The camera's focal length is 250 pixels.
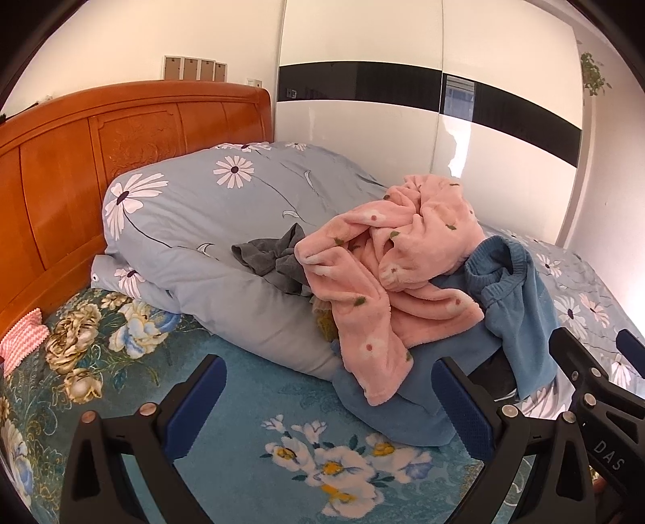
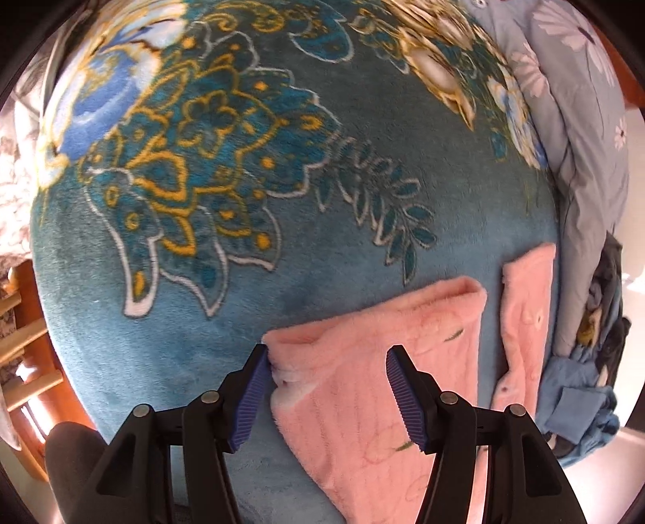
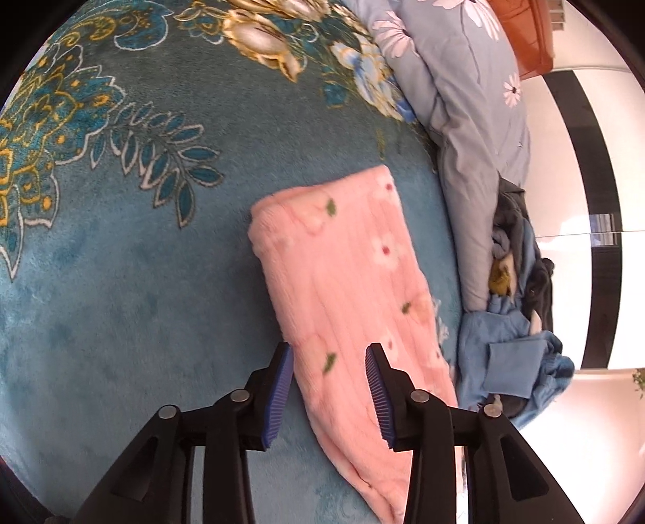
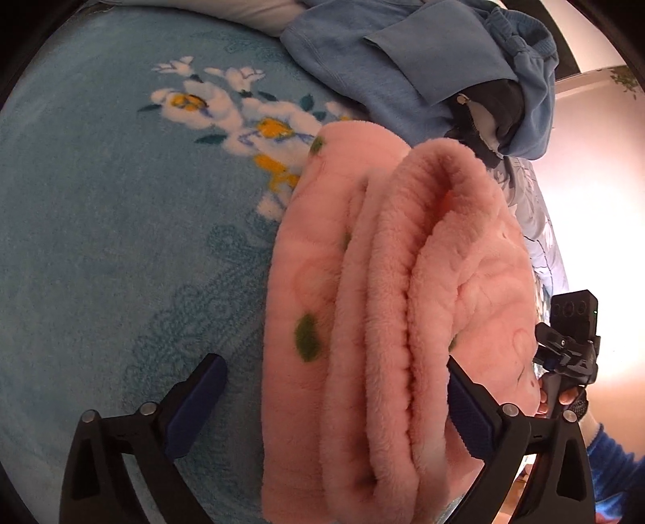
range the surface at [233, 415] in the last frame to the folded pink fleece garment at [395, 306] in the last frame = 10 cm.
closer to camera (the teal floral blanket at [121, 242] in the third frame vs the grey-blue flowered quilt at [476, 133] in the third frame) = The teal floral blanket.
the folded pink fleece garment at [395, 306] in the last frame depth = 8 cm.
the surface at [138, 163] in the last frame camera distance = 10 cm.
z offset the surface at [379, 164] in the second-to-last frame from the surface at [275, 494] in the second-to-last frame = 11 cm.
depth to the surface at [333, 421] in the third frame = 15 cm.
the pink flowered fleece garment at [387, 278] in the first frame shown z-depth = 27 cm.
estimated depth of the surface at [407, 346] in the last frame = 8 cm.
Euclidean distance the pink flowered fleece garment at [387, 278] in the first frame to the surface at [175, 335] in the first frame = 41 cm.
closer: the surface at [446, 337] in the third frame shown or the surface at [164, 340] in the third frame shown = The surface at [164, 340] in the third frame shown.
